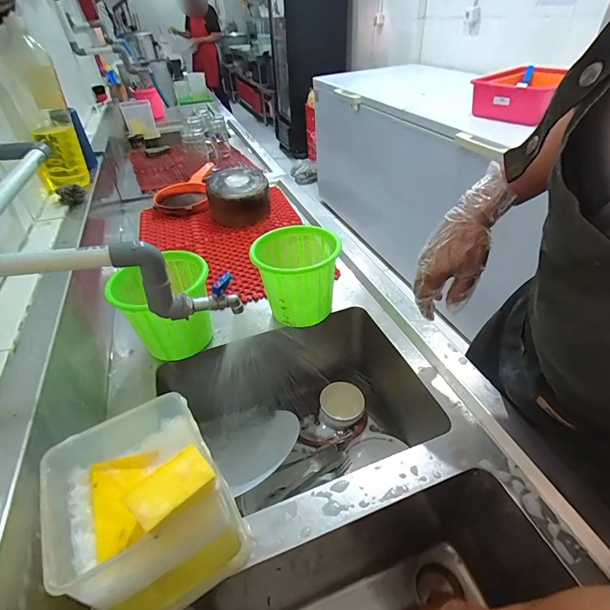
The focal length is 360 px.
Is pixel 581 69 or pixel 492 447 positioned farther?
pixel 492 447

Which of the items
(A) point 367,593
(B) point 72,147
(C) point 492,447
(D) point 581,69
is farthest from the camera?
(B) point 72,147

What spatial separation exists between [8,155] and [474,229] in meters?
0.81

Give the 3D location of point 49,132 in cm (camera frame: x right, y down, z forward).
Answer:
(-59.9, -40.4, 85.2)

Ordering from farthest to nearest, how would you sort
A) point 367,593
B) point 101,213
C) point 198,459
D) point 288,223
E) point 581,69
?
1. point 101,213
2. point 288,223
3. point 367,593
4. point 198,459
5. point 581,69

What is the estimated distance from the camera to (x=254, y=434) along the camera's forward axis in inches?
30.40

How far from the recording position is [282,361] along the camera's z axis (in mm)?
846

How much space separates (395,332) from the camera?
68.0 cm

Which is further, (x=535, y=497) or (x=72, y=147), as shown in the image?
(x=72, y=147)

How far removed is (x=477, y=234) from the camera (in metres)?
0.44

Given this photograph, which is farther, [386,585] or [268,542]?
[386,585]

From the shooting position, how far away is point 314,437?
753 mm

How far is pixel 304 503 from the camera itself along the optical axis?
44.5 centimetres

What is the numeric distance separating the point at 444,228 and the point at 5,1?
93.4 cm

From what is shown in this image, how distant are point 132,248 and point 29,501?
0.26m

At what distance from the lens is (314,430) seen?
764 millimetres

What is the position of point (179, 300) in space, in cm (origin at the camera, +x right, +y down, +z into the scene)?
(-15.0, -0.6, 43.4)

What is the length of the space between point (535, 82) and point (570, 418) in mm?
1726

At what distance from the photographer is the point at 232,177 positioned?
3.467 ft

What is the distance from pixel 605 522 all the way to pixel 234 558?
1.307 ft

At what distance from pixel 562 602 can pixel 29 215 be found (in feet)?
3.31

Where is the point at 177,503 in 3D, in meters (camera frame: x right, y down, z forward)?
(-0.100, 0.157, 0.289)

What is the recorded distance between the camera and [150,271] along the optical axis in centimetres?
39.8
